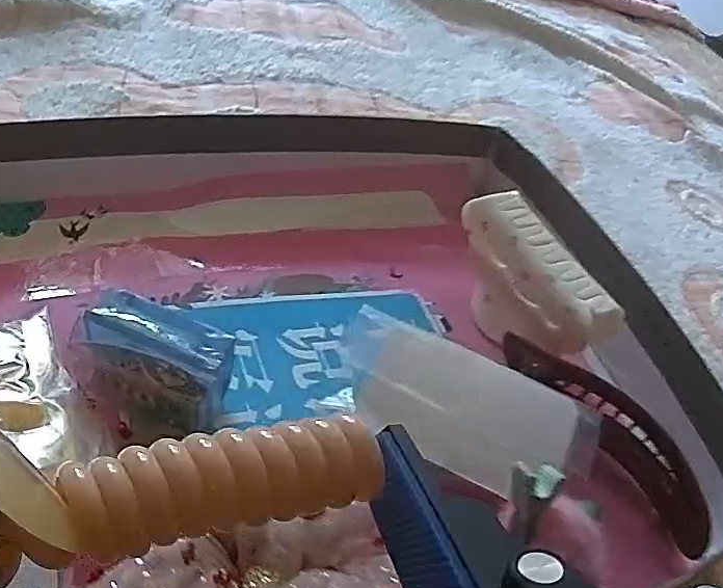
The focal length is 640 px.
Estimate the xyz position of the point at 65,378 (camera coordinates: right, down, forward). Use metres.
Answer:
(-0.084, 0.025, 0.169)

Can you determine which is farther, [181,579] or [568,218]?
[568,218]

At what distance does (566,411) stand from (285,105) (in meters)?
0.237

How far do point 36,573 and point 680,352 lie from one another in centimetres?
23.2

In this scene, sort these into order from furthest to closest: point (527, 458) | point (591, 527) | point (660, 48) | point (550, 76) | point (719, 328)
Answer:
point (660, 48) > point (550, 76) > point (719, 328) > point (527, 458) > point (591, 527)

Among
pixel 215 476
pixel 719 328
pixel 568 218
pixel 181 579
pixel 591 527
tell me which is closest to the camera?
pixel 215 476

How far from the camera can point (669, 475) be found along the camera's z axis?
0.197m

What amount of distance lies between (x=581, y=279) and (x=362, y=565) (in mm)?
144

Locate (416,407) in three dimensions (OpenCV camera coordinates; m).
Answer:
(0.017, 0.033, 0.190)

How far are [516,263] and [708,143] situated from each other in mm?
366

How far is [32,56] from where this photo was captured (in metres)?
0.328

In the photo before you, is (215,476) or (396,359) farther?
(396,359)

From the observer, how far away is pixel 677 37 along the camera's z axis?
0.862 m

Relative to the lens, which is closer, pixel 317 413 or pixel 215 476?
pixel 215 476

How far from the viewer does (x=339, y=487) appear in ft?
0.346

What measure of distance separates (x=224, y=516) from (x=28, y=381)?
92 mm

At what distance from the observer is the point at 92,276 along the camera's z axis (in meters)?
0.214

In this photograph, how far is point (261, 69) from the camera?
1.234 feet

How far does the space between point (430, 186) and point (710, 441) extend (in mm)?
177

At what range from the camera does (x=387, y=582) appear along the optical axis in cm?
12.5

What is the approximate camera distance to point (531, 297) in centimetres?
23.9

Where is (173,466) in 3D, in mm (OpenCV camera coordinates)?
(-29, 27, 95)

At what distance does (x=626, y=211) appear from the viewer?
380 millimetres
